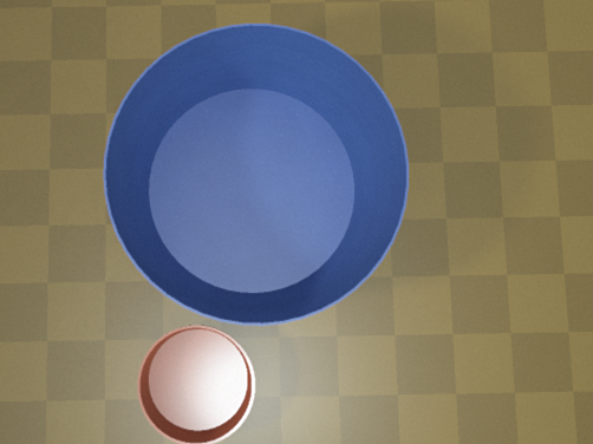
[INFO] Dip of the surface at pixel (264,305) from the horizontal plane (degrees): 77
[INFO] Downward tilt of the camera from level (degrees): 83
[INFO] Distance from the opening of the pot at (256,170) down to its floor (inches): 3.8
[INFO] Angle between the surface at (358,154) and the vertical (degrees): 16
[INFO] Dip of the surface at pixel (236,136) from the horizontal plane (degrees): 0
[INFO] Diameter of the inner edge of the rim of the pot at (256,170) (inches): 7.6
